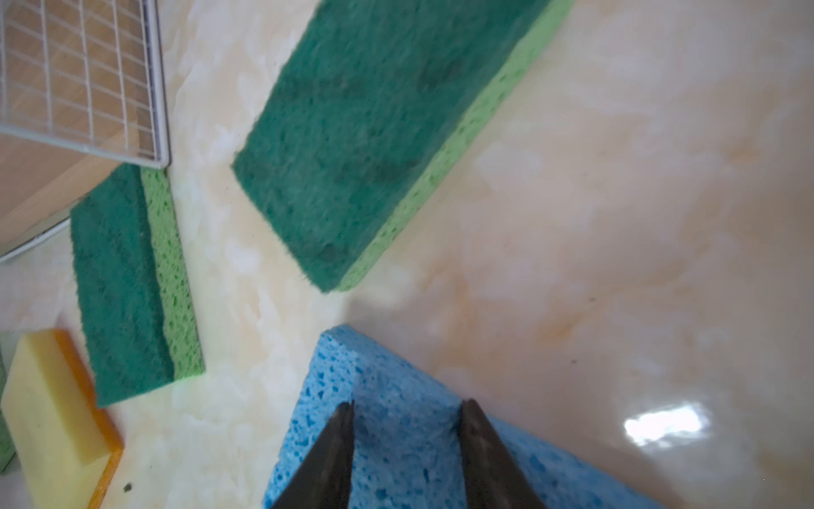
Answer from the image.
Q1. With fingertips that can travel 20 cm in a straight line, would the gripper fail to reach the green sponge at <400, 75>?
(A) No
(B) Yes
A1. (A) No

Q2. As the camera sees it, how much left or right, up or down, and forward or back does the green sponge at <400, 75> need to travel to get to the blue sponge at <408, 472>?
(A) right 0.3 cm / down 11.3 cm / forward 0.1 cm
(B) right 0.3 cm / up 11.3 cm / forward 0.1 cm
A2. (A) right 0.3 cm / down 11.3 cm / forward 0.1 cm

